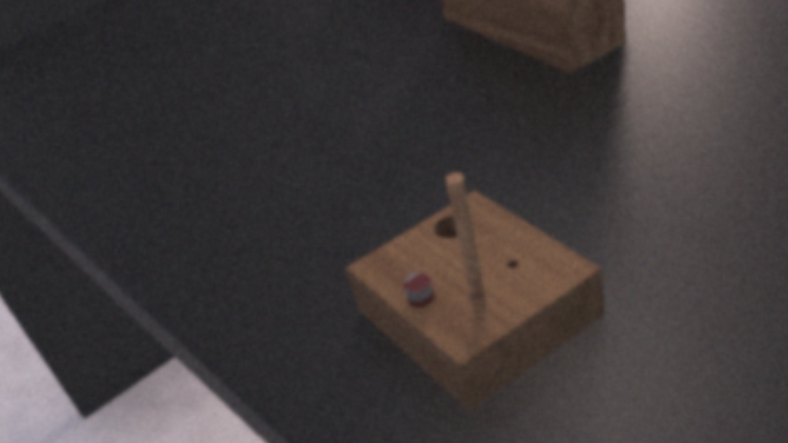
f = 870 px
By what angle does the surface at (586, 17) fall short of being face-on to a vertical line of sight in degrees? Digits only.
90

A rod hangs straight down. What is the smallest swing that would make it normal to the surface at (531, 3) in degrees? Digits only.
90

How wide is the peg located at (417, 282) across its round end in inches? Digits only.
0.5

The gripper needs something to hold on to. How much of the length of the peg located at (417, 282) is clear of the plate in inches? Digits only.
0.4

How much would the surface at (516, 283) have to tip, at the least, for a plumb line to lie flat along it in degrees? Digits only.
90

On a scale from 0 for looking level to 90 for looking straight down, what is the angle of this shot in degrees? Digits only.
37

